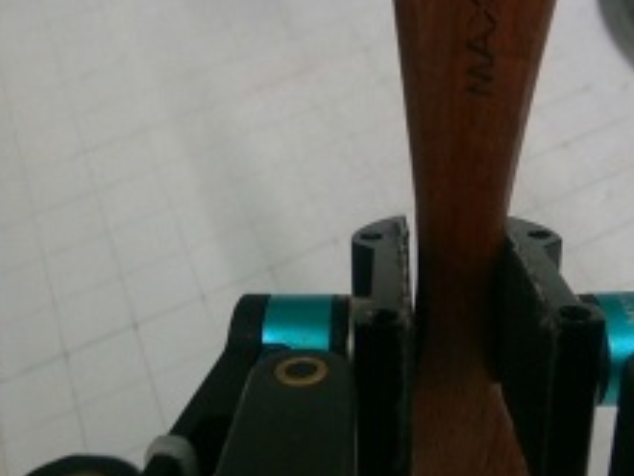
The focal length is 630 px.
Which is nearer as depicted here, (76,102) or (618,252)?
(618,252)

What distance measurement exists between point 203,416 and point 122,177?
187 millimetres

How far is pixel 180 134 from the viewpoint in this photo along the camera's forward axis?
25.3 centimetres

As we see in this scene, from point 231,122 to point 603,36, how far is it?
158 millimetres

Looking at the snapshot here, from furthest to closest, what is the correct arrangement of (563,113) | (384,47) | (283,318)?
(384,47)
(563,113)
(283,318)

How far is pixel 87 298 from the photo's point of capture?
0.728 feet

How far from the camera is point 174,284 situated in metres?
0.220

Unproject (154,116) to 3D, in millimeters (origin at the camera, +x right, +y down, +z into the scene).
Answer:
(-64, -48, 259)

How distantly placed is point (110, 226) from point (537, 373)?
19.0 cm

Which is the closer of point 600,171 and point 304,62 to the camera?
point 600,171

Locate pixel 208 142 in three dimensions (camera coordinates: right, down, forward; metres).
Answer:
(-0.041, -0.037, 0.249)

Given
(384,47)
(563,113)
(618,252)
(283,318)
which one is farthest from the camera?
(384,47)

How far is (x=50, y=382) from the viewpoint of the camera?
0.209 metres

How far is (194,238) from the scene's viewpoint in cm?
22.8

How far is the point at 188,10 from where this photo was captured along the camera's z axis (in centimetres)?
28.8

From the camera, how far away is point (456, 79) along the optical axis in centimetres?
7.8

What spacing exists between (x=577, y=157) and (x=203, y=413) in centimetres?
19.4

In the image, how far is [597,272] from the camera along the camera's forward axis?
201mm

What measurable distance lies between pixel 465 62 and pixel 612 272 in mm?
151

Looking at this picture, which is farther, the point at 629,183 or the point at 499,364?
the point at 629,183

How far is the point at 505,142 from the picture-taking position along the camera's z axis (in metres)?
0.081

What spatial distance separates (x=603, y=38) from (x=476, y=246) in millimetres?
208

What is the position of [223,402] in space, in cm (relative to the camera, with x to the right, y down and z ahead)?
(-1.1, 1.9, 7.5)
